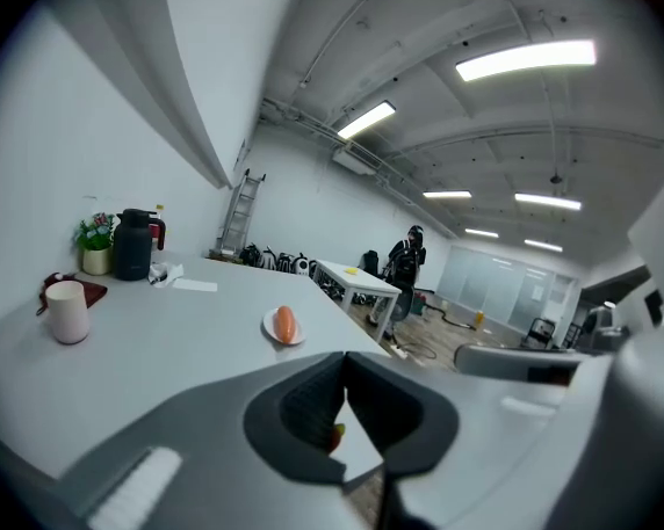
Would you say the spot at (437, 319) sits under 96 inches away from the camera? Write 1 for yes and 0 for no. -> 0
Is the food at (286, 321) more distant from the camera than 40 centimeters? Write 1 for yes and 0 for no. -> 1
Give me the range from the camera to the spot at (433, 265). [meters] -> 6.712 meters
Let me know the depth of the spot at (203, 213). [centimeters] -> 192.2 centimeters
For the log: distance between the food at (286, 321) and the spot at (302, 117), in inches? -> 153.5 inches
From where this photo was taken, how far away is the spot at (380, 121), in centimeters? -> 280.7 centimeters
